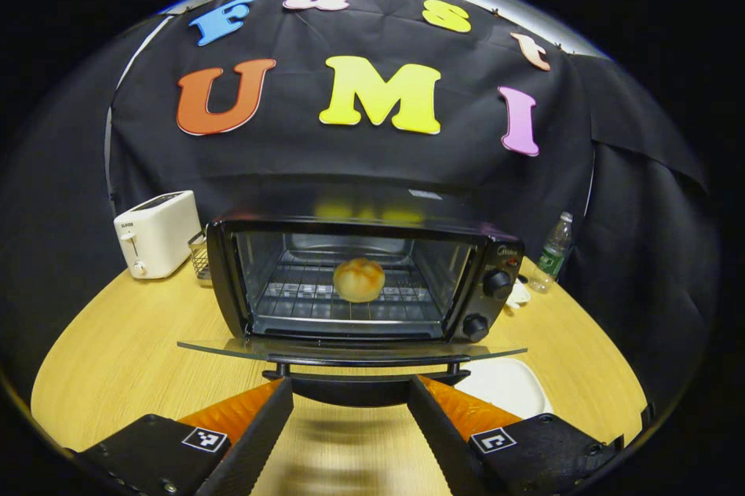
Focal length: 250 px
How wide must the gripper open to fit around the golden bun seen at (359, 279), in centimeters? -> 5.8
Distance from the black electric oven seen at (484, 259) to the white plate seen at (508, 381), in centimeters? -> 18.1
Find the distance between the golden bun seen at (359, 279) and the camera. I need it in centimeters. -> 27.8
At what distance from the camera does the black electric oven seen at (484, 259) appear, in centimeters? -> 21.0
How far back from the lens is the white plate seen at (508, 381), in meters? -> 0.243
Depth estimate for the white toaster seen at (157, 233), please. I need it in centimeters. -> 35.5
